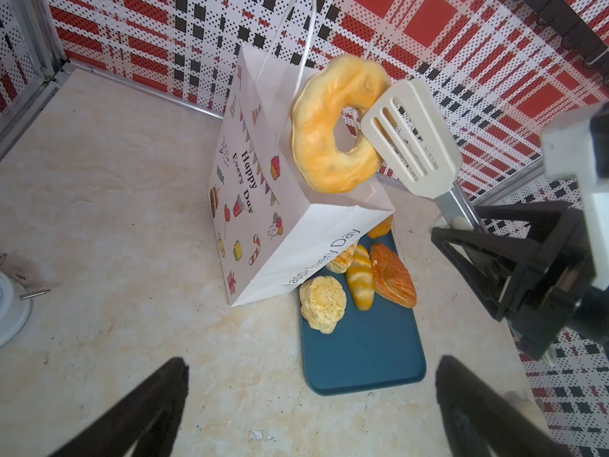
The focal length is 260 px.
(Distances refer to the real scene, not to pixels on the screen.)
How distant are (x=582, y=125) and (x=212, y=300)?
437mm

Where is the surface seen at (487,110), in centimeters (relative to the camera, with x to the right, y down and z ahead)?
(45.7, -27.5, 62.3)

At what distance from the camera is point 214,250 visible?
45.4 cm

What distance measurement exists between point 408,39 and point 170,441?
25.02 inches

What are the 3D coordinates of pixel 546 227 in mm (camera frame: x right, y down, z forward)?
(182, -1, 187)

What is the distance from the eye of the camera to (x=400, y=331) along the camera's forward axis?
0.532 meters

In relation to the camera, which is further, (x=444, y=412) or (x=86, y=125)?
(x=86, y=125)

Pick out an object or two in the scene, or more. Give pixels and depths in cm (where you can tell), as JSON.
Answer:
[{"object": "ring doughnut", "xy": [313, 131]}, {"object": "paper bag", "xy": [249, 205], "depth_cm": 31.7}]

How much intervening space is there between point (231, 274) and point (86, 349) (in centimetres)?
19.0

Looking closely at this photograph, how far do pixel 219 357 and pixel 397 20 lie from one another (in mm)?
625

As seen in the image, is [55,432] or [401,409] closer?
[55,432]

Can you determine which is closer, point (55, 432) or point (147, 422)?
point (147, 422)

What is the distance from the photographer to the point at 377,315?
1.728 feet

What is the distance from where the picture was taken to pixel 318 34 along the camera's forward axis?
496 mm

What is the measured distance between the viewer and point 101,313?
1.158ft

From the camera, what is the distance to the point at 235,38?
1.654ft

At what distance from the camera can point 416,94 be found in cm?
18.5

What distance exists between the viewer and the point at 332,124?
0.204 meters
